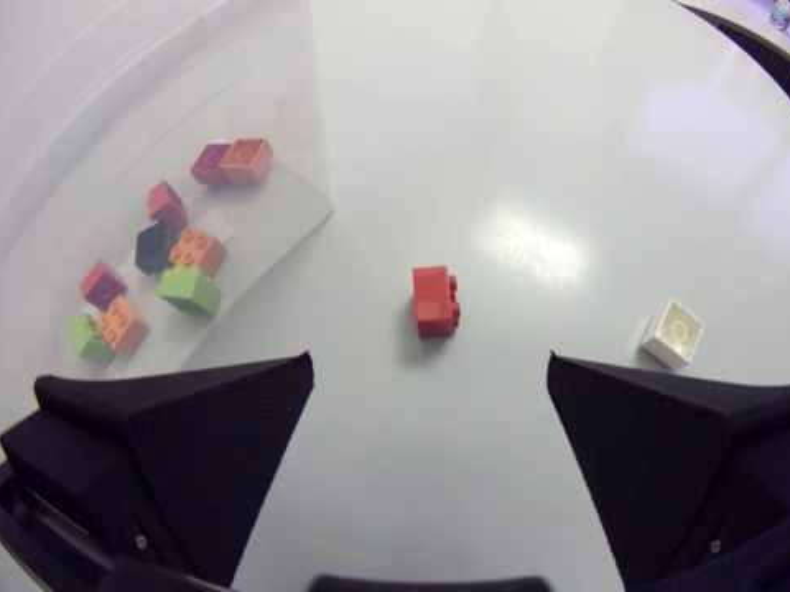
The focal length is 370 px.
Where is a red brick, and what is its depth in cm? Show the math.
Location: (435, 303)
Opposite edges: (413, 303), (457, 301)
Apparent span = sqrt((457 - 413)**2 + (303 - 301)**2) = 44 px
Real span ~ 2.4 cm
Depth = focal length * real span / apparent span = 370 * 2.4 / 44 = 20.2 cm
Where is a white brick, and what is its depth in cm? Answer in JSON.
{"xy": [672, 334], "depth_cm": 19.3}
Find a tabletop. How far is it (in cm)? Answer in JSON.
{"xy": [578, 134], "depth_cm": 29.7}
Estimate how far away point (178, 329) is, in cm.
18.9
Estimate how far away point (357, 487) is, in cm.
18.0
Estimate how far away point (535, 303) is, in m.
0.228
